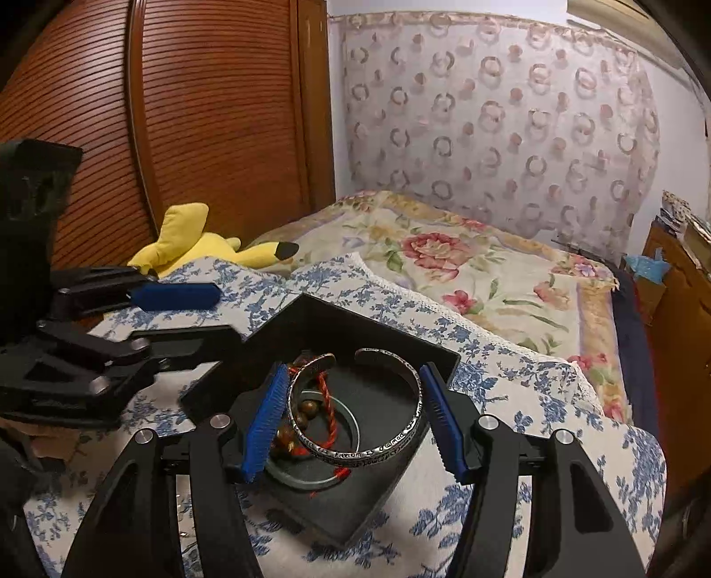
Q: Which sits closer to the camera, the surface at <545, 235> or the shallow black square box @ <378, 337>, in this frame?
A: the shallow black square box @ <378, 337>
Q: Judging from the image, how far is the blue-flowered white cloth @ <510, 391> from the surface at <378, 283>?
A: 56.9 centimeters
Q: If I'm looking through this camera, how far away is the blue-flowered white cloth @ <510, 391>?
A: 19.2 centimeters
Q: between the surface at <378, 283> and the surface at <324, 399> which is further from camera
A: the surface at <378, 283>
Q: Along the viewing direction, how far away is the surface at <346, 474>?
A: 15.3 centimeters
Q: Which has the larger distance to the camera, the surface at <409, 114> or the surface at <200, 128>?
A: the surface at <409, 114>
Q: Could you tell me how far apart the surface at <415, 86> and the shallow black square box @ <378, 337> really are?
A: 197.2 centimeters
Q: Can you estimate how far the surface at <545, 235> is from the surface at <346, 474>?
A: 197.4 centimeters
